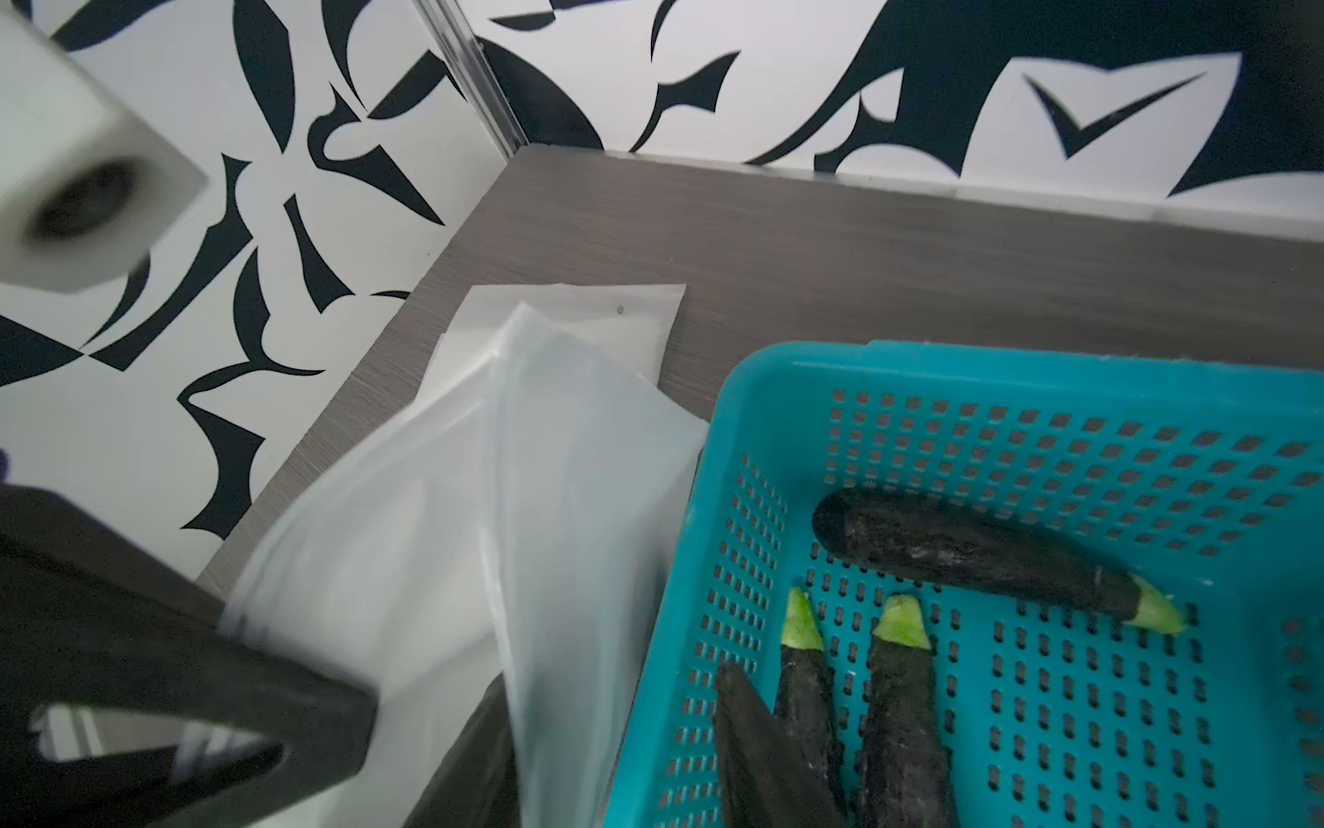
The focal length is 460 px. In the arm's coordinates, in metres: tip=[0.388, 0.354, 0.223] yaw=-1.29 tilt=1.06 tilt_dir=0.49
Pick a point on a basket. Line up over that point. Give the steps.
Basket: pixel (1075, 403)
Going straight down, the gripper lands at: (764, 710)
Gap right in the image ≈ 0.145 m
Gap up in the image ≈ 0.095 m
Image right, in the arm's axes = (cos(yaw), sin(yaw)) = (cos(-1.29), sin(-1.29)) = (0.277, -0.961)
Image up, in the arm's axes = (-sin(yaw), cos(yaw)) = (0.961, 0.277)
Move = gap right * image right + gap up * image up = 0.145 * (0.277, -0.961) + 0.095 * (0.961, 0.277) = (0.131, -0.113) m
Goal = tip + move = (0.388, 0.354) + (0.131, -0.113) = (0.519, 0.241) m
Length of the move = sqrt(0.131^2 + (-0.113)^2) = 0.173 m
Lined up already (within 0.02 m)? 0.173 >= 0.02, so no
